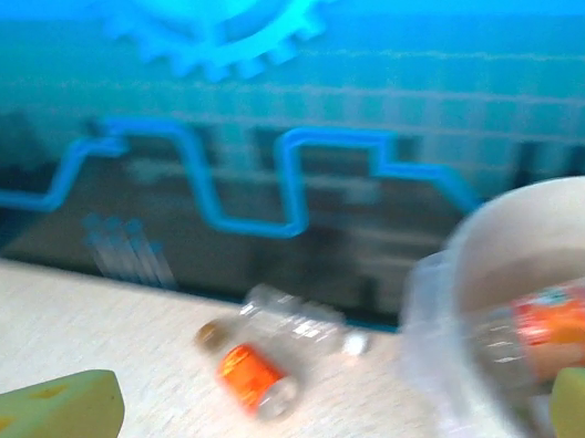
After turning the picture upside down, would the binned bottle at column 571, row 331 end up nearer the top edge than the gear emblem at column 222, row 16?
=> yes
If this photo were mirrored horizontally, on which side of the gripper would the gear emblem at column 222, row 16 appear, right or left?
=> right
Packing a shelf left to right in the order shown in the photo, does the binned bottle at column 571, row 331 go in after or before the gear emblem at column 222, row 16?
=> after
